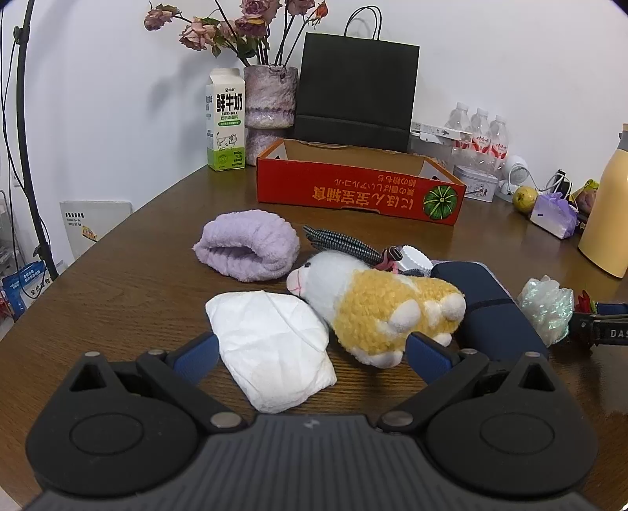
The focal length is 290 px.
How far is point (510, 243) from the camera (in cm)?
41.1
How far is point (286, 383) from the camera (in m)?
0.17
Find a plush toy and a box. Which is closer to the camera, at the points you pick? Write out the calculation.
Plush toy: at (371, 309), depth ~ 16.7 cm
Box: at (297, 173), depth ~ 40.8 cm
Compare the depths: 16.7 < 40.8
Answer: plush toy
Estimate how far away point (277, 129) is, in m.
0.60
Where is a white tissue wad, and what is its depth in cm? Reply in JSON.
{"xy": [273, 341], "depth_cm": 19.3}
